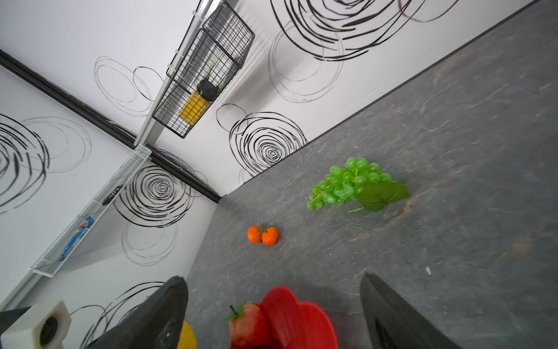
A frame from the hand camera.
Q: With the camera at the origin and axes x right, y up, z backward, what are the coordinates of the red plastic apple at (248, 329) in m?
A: (-0.037, -0.228, -0.304)
